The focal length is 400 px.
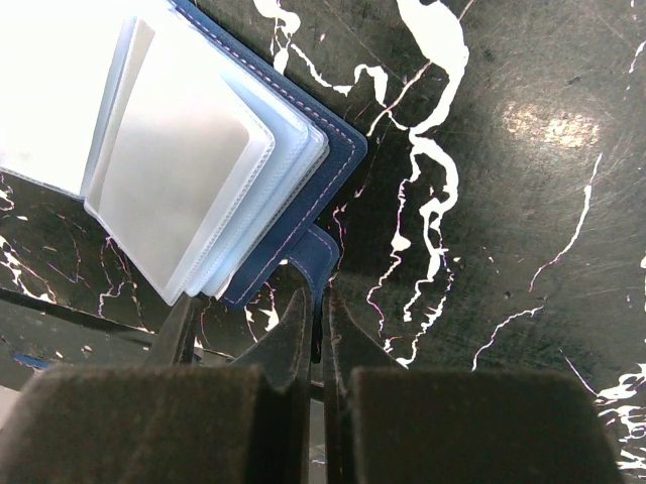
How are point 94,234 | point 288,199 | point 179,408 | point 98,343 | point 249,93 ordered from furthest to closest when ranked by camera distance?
point 98,343 > point 94,234 > point 288,199 > point 249,93 > point 179,408

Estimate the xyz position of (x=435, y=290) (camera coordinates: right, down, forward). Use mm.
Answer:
(45, 18, 159)

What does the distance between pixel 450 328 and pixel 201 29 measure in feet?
0.473

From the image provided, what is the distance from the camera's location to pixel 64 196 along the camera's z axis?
0.184m

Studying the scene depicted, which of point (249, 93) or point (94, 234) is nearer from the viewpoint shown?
point (249, 93)

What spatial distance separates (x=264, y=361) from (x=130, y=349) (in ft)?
0.698

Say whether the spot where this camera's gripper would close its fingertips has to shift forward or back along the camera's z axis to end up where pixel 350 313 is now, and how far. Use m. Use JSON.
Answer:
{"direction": "forward", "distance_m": 0.029}

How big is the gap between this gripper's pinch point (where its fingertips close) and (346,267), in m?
0.021

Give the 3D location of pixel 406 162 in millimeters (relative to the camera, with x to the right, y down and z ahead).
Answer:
(28, -28, 132)

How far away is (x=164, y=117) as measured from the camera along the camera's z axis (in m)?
0.126

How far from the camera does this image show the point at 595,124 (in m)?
0.111

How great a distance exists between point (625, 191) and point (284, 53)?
11.2cm

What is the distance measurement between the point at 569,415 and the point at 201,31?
13.0cm

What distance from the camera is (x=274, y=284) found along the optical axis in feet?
0.594

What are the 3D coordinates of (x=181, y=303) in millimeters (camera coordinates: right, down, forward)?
(-62, 25, 172)

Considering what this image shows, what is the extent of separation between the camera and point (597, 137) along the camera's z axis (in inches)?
4.42

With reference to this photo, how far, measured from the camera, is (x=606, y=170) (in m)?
0.117

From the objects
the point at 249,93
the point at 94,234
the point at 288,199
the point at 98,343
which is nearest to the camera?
the point at 249,93

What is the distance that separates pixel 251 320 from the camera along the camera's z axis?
0.654 ft

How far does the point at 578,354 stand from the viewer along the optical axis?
0.158 m

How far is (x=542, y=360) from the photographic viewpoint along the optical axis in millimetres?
165

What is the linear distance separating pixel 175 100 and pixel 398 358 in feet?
0.470

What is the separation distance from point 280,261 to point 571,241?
0.349 ft

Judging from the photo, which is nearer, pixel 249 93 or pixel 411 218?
pixel 249 93

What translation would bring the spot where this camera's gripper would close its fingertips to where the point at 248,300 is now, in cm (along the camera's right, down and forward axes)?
(-3.3, 0.5, 3.3)

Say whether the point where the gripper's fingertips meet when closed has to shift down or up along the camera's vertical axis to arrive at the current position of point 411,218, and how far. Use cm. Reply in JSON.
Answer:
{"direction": "up", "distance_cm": 3.0}

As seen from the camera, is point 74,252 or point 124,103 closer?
point 124,103
